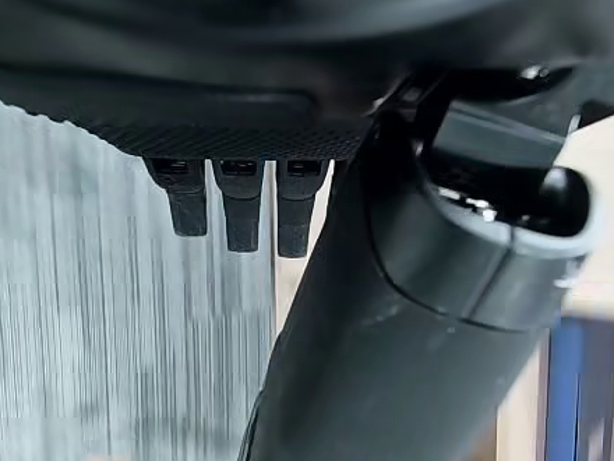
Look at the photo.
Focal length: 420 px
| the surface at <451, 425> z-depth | 67 mm |
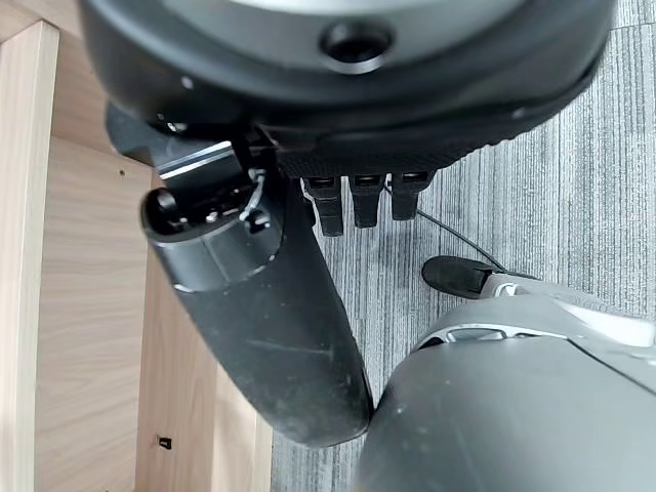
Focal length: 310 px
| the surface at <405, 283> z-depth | 595 mm |
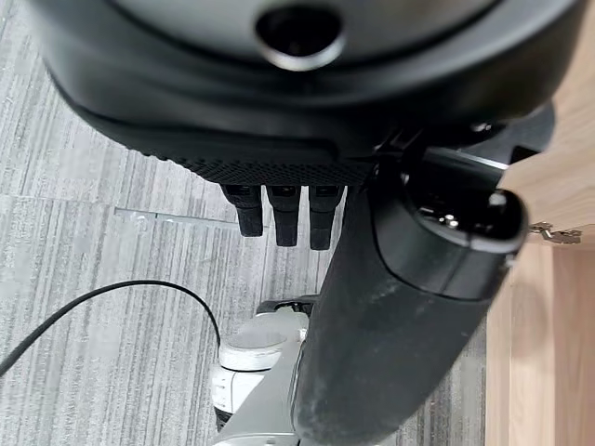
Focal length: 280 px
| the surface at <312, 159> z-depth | 65 mm |
